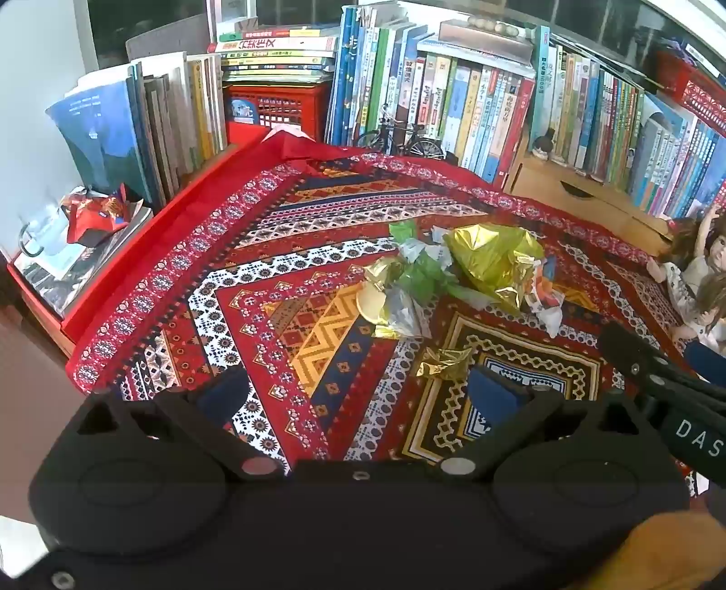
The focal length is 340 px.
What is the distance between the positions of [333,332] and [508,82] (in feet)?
1.636

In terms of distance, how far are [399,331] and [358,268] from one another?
127 millimetres

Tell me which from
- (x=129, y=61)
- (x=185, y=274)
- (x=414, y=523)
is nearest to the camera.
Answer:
(x=414, y=523)

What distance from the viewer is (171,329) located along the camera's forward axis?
0.369 m

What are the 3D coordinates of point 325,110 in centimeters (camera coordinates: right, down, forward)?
(-6.9, -33.9, 59.4)

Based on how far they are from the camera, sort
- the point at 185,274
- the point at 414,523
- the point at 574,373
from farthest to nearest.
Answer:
the point at 185,274 → the point at 574,373 → the point at 414,523

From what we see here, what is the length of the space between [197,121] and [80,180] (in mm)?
264

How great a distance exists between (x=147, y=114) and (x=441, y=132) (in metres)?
0.526

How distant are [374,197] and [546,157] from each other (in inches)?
12.82

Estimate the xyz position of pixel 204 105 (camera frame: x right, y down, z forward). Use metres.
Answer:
(-0.307, -0.356, 0.547)

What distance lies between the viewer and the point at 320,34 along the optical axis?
0.475 meters

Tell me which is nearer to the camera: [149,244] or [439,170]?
[149,244]

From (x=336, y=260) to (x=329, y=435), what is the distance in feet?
0.758

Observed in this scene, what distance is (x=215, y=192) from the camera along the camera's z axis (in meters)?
0.492

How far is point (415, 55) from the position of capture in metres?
0.487

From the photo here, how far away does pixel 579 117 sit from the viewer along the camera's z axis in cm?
47.0

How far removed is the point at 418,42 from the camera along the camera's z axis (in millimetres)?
465

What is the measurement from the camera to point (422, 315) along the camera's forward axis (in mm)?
381

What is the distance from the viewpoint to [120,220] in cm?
39.0

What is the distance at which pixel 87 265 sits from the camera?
0.367 m

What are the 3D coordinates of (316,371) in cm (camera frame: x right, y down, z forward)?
(-4.7, 9.1, 35.5)

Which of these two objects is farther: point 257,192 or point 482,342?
point 257,192
